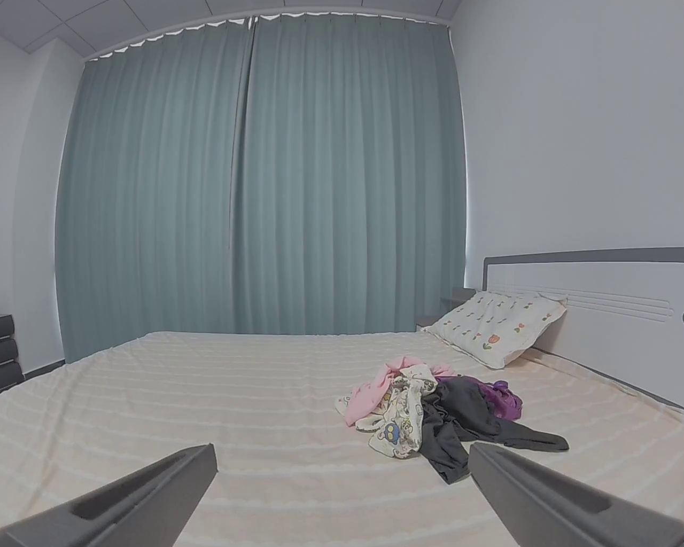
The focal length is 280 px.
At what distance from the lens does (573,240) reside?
3.047ft

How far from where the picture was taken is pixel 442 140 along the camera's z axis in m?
1.922

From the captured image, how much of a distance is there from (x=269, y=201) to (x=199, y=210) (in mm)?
508

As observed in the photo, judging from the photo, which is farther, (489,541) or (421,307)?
(421,307)

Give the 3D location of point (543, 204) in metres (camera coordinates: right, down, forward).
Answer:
(0.932, -0.348, 1.120)

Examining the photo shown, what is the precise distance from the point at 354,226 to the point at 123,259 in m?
1.752

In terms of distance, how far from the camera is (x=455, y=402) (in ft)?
1.785

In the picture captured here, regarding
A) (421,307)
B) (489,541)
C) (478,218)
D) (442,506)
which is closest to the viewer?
(489,541)

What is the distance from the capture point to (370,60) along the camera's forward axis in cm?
189.7

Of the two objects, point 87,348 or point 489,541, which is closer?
point 489,541

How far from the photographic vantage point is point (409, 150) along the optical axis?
1915 millimetres

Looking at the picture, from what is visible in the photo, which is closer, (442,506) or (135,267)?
(442,506)

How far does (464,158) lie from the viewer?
6.237 feet

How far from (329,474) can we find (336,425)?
165mm

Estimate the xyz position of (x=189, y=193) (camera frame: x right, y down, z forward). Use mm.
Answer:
(-1080, -598, 1825)

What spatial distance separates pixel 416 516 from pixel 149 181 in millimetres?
2405

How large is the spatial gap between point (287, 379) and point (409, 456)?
496 mm

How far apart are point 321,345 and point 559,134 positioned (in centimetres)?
147.3

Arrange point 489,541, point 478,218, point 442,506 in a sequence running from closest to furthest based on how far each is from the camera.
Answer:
point 489,541, point 442,506, point 478,218

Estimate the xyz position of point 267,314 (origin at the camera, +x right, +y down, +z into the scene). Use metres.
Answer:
(-0.514, 0.279, 1.856)

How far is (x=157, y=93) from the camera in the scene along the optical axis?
1.800m

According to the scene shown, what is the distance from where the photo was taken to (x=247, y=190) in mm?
1849

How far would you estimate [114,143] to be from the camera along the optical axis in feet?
5.827
